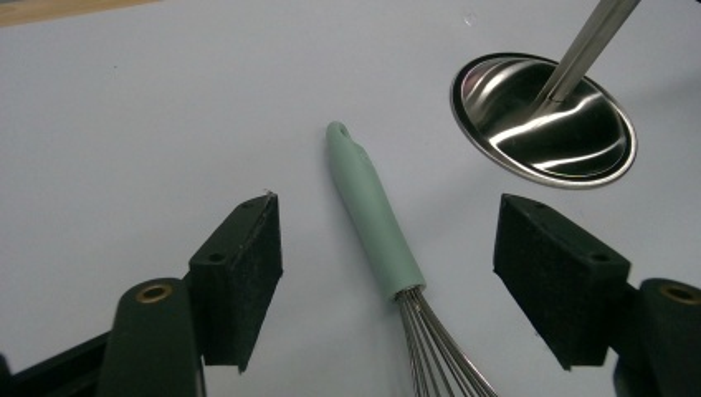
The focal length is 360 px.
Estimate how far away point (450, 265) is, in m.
0.21
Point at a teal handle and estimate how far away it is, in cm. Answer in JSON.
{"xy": [395, 267], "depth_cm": 17.7}
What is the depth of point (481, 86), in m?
0.29
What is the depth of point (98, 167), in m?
0.22
